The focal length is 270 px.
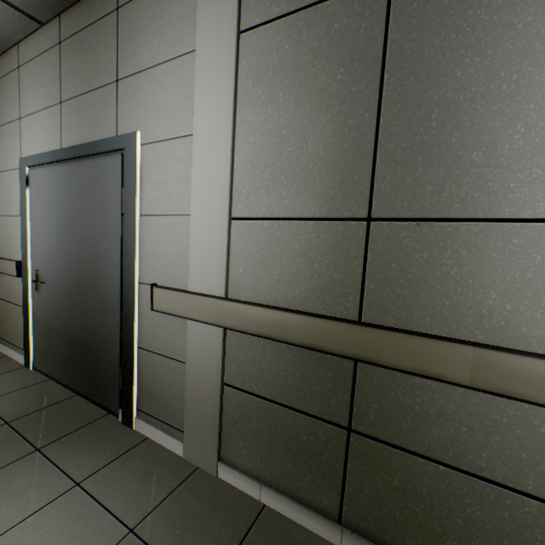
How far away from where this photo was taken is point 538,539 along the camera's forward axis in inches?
39.3

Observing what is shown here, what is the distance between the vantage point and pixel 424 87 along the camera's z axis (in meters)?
1.09

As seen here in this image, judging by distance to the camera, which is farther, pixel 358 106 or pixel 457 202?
pixel 358 106

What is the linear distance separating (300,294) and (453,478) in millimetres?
988

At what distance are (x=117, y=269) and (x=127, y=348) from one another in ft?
2.00

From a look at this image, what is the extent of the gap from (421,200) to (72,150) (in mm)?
2668

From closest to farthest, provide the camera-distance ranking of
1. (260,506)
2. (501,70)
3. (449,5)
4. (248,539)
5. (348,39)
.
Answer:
(501,70) → (449,5) → (348,39) → (248,539) → (260,506)

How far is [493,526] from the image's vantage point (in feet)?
3.48

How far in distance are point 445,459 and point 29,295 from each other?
3695 millimetres

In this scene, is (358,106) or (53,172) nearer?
(358,106)

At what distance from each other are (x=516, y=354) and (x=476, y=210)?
0.53 m

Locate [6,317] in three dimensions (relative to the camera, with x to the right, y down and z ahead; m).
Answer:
(-3.14, 0.53, 3.21)

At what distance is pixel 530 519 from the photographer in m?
1.01

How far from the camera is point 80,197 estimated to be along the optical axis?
7.50 feet

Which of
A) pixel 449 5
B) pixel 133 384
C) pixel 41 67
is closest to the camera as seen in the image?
pixel 449 5

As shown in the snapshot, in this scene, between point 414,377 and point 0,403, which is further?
point 0,403

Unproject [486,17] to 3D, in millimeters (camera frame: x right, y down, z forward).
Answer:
(778, -927, 990)

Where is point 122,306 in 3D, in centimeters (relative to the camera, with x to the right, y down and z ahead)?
(-116, 26, 211)

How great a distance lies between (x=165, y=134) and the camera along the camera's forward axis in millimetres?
1795

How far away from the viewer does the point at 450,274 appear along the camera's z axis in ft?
3.56

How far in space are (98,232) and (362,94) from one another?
2100 mm

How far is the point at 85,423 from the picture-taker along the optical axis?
2.12 meters

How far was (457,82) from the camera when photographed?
104 centimetres
